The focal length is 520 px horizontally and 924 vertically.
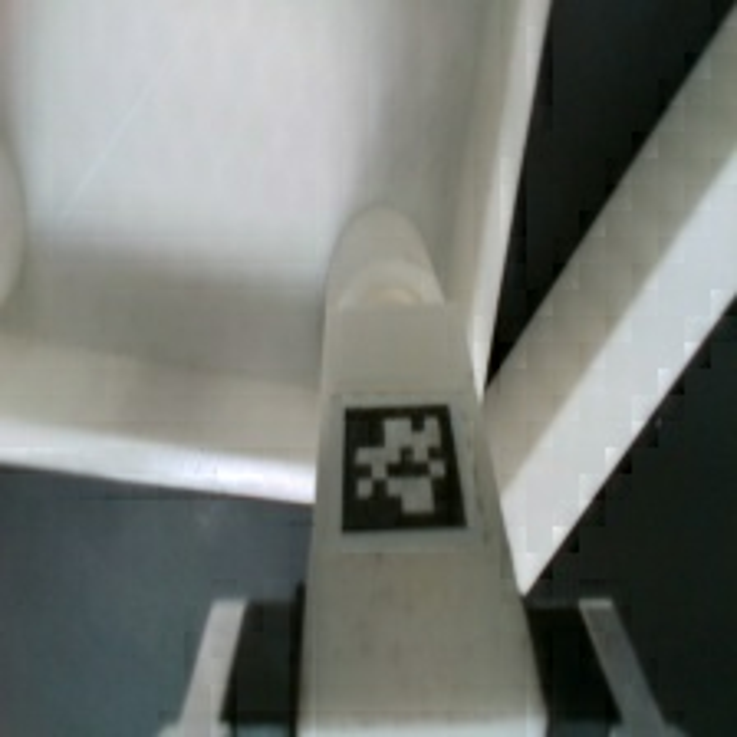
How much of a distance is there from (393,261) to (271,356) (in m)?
0.055

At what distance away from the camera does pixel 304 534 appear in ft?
0.584

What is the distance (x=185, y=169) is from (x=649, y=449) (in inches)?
6.35

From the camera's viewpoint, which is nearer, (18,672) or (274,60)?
(274,60)

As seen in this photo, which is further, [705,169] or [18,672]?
[18,672]

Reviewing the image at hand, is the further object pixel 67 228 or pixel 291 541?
pixel 291 541

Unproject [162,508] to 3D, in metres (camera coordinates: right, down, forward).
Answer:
(-0.069, 0.027, 0.170)

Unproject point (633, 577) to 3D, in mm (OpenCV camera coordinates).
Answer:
(98, 46, 197)

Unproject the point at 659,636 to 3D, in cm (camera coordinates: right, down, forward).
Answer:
(11.3, 6.1, 20.5)

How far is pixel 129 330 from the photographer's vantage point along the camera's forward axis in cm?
15.4

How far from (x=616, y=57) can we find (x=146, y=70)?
13.0 cm

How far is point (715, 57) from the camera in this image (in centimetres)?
14.8

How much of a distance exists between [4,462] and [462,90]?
152 millimetres

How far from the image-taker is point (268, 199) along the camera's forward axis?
148 mm

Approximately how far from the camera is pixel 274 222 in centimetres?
15.0

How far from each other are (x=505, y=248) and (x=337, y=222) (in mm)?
48

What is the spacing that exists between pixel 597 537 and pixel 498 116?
0.101m

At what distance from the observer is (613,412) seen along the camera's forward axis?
0.471ft

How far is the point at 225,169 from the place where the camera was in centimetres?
14.5

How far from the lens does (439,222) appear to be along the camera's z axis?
0.508ft

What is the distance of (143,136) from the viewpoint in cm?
14.1
